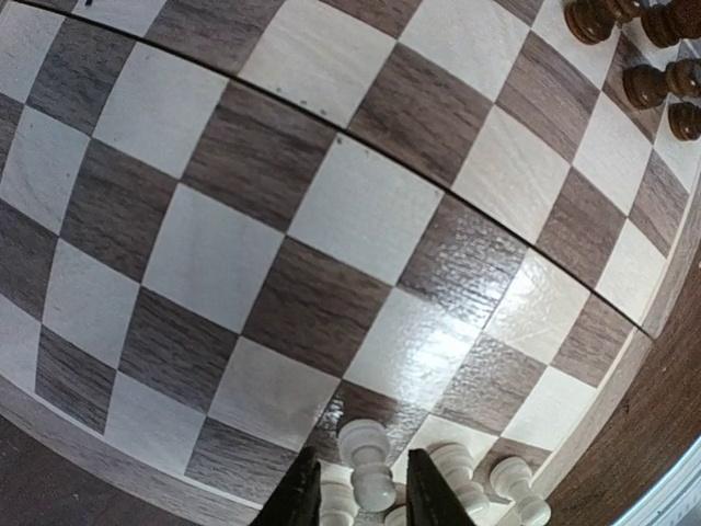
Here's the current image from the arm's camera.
Input: I need to know whether the white pawn at 512,476 is less than 6 inches from the hand's fingertips. Yes or no?
Output: yes
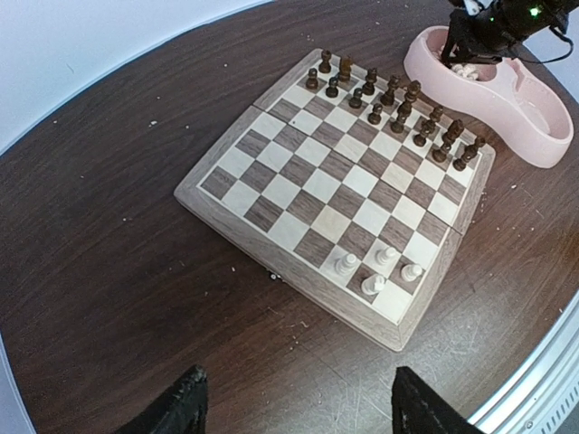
Input: I need to know whether the pink bowl at 507,99 is less than 40 inches from the hand's fingertips. Yes or no?
Output: yes
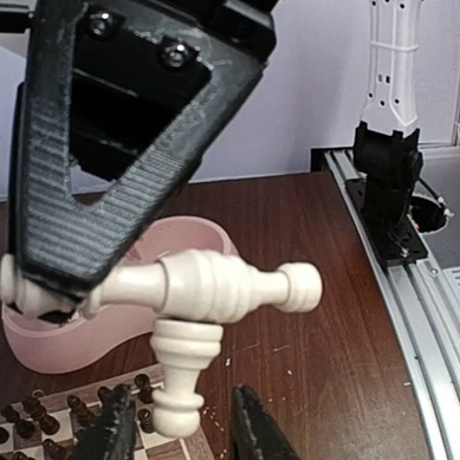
Input: I need to know whether the board at 157,451 is less than 18 inches from the hand's fingertips. Yes or no?
Output: yes
